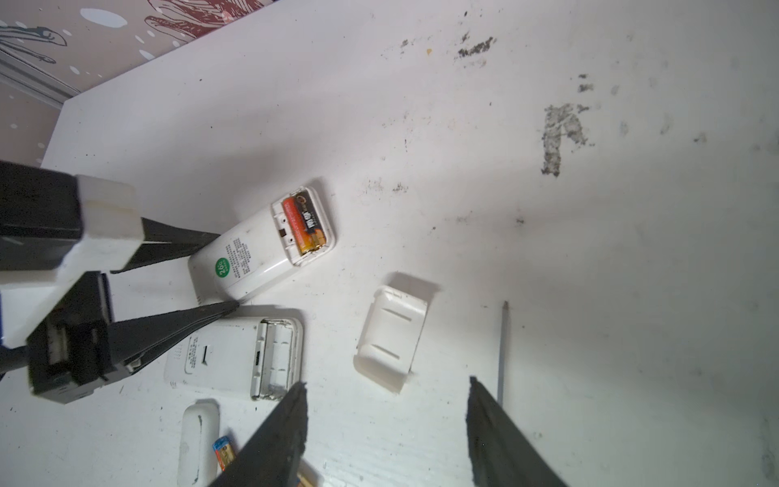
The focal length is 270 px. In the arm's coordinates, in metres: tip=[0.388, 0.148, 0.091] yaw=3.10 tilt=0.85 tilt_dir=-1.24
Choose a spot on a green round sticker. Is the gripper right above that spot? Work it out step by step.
Green round sticker: pixel (223, 264)
Where the gripper would land: (435, 367)
Error right in the image ≈ -0.161 m
Error up in the image ≈ 0.067 m
Image right, in the arm's axes = (cos(yaw), sin(yaw)) = (cos(3.10), sin(3.10)) = (-0.999, 0.042)
Image up, in the arm's axes = (-sin(yaw), cos(yaw)) = (-0.042, -0.999)
Move = error right · image right + error up · image up = -0.161 · (-0.999, 0.042) + 0.067 · (-0.042, -0.999) = (0.158, -0.074) m
New position = tip + move = (0.388, 0.148) + (0.158, -0.074) = (0.546, 0.074) m
Distance to move = √(0.158² + (-0.074)²) = 0.174 m
Lined up (within 0.02 m)? 0.174 ≥ 0.02, so no
